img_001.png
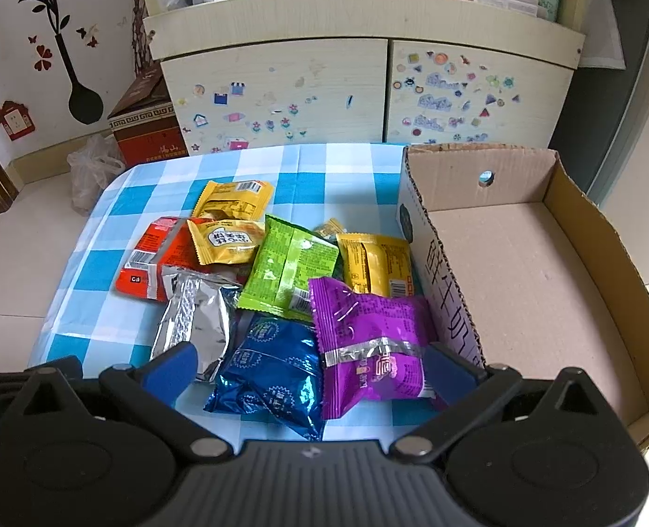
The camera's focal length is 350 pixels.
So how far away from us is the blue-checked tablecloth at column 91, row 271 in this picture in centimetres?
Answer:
about 32.7cm
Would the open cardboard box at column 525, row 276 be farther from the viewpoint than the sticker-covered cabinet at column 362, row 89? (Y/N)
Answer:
N
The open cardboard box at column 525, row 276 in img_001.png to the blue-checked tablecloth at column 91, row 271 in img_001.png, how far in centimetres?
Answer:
about 45.3cm
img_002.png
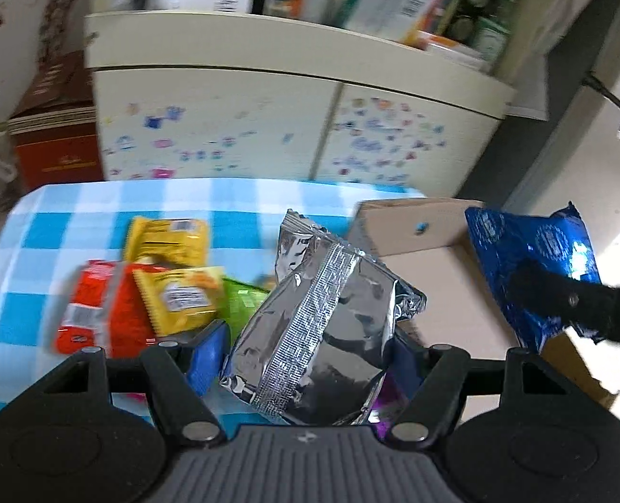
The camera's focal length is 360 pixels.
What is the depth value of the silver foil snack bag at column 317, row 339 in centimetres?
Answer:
about 12.5cm
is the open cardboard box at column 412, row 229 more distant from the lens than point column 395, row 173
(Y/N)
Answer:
N
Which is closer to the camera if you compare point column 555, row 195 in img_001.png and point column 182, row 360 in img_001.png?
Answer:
point column 182, row 360 in img_001.png
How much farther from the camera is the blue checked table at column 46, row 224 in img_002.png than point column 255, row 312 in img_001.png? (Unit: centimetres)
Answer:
6.4cm
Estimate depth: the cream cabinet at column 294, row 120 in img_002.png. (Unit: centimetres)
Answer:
about 38.9cm
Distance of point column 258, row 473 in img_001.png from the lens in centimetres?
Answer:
about 4.8cm
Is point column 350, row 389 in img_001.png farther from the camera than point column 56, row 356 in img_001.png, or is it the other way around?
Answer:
point column 56, row 356 in img_001.png
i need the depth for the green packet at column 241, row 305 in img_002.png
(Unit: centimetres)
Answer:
about 26.5cm
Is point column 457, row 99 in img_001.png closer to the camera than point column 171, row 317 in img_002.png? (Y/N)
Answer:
N
